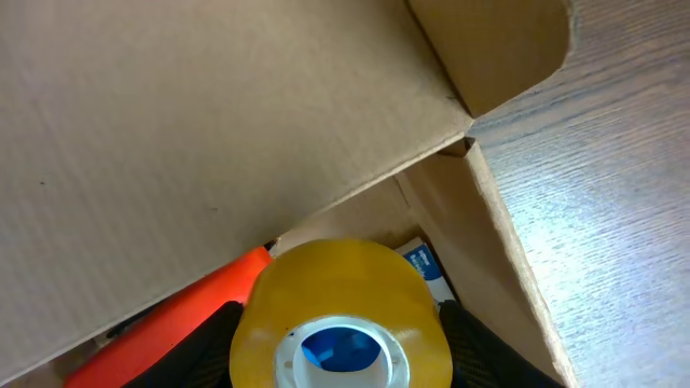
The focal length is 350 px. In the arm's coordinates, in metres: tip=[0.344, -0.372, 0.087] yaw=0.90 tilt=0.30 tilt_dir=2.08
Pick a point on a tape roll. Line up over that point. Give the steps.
Tape roll: pixel (339, 280)
Where the gripper would land: (342, 318)
Gap right in the picture ≈ -0.003 m
Gap up in the picture ≈ 0.020 m
Picture right, in the arm's axes = (cos(yaw), sin(yaw)) = (cos(0.90), sin(0.90)) = (0.622, 0.783)
Picture up, in the arm's axes = (-sin(yaw), cos(yaw)) = (-0.783, 0.622)
Move = gap right * picture right + gap up * picture up = -0.003 * (0.622, 0.783) + 0.020 * (-0.783, 0.622) = (-0.018, 0.010) m
New position = tip + move = (0.344, -0.372) + (-0.018, 0.010) = (0.326, -0.362) m
Length of the move = sqrt((-0.018)^2 + 0.010^2) = 0.021 m
Lined up already (within 0.02 m)? 0.021 >= 0.02, so no
